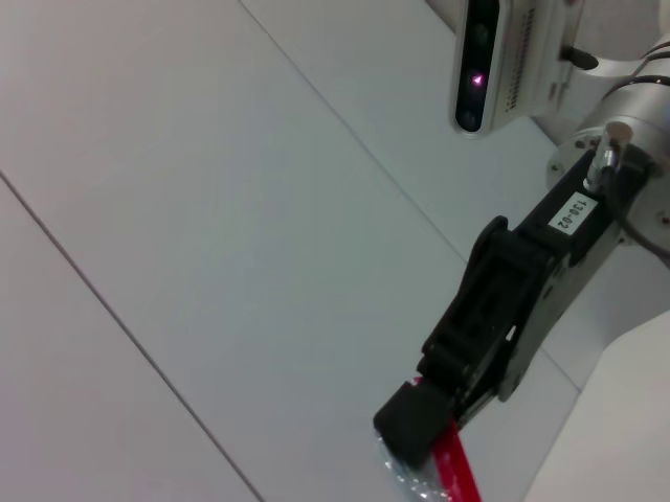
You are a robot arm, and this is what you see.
Operator: Find the depth of pixel [175, 95]. Roughly is fine.
Robot: about 59 centimeters
Operator: What's the distance from my viewpoint to pixel [439, 103]? Roughly is fine.
Robot: about 76 centimeters
Operator: Along the viewing direction, how far away is pixel [497, 463]? Roughly is fine.
Robot: about 55 centimeters
Operator: Is the distance from the camera to pixel [353, 274] smaller than the distance from the camera to pixel [15, 182]? Yes or no?
Robot: no
Operator: How far does pixel [497, 463] sit from pixel [353, 274]? Roughly is fine.
Robot: about 21 centimeters
Operator: How far apart are pixel [439, 103] and pixel [175, 95] in real space, point to point? Roughly is fine.
Robot: about 32 centimeters
Operator: Is the gap between the camera and pixel [68, 29] smaller than 24 centimeters? Yes or no?
Robot: no
Operator: What's the length of the vector from pixel [68, 29] to pixel [15, 182]? Roughly is fine.
Robot: about 17 centimeters
